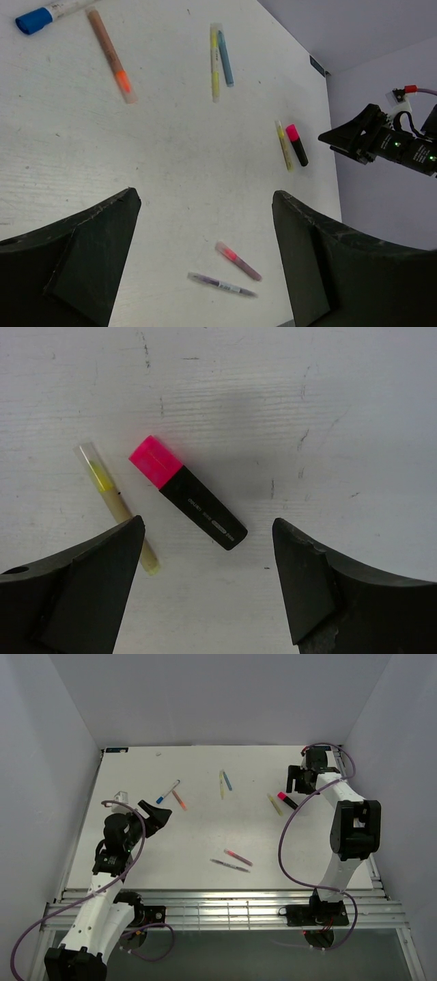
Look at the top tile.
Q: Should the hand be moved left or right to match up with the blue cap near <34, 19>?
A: left
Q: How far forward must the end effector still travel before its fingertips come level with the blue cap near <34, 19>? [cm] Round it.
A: 20
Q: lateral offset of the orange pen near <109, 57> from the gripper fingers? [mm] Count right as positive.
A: -122
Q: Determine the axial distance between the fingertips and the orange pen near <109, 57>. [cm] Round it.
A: 22
